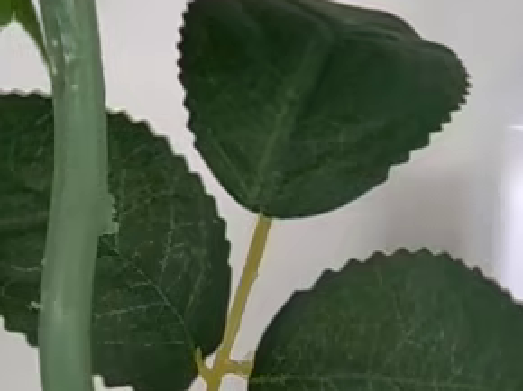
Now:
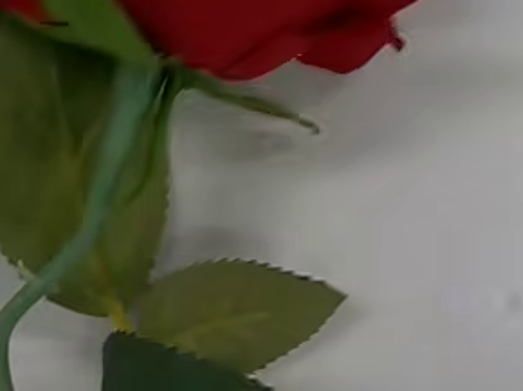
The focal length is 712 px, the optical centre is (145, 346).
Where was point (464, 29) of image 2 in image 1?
out of view
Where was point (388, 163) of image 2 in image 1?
out of view
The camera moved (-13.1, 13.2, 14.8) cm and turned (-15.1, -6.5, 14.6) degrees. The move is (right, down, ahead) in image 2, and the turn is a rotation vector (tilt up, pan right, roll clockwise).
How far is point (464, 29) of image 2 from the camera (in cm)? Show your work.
In image 1: out of view, so can't triangulate
Estimated depth ≈ 14.6 cm
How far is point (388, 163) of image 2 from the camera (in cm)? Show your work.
In image 1: out of view, so can't triangulate
Estimated depth ≈ 15.6 cm
